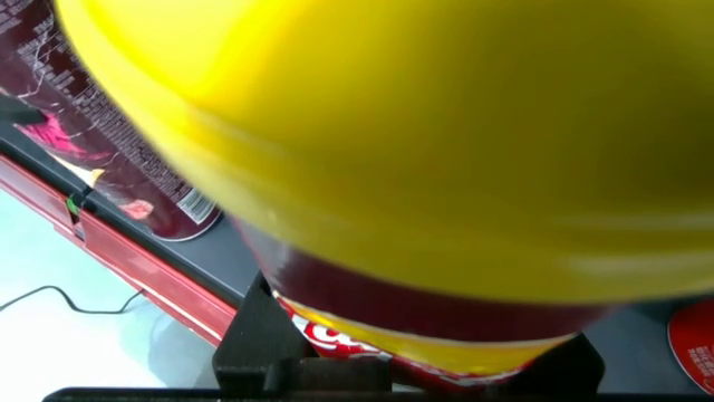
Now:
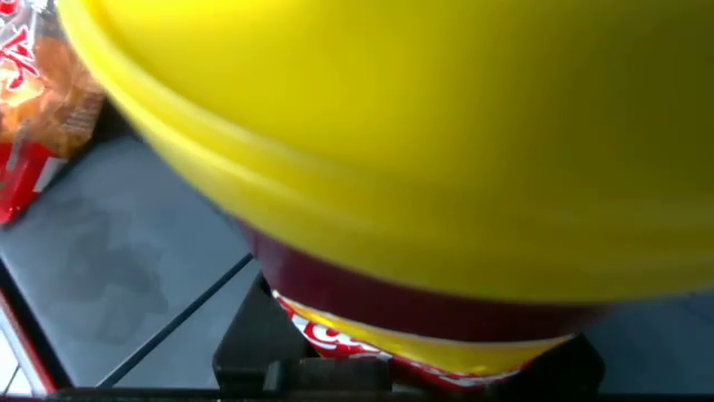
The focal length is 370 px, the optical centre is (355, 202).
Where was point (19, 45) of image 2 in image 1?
out of view
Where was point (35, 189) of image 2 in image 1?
out of view
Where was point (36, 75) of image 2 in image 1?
out of view
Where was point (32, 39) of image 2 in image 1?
out of view
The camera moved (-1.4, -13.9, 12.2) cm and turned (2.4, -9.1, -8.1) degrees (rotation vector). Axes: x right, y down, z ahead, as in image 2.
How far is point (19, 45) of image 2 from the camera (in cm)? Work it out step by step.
In image 1: out of view, so can't triangulate
Depth by eye ≈ 26.8 cm
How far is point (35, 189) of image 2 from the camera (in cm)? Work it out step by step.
In image 1: out of view, so can't triangulate
Depth by eye ≈ 29.8 cm
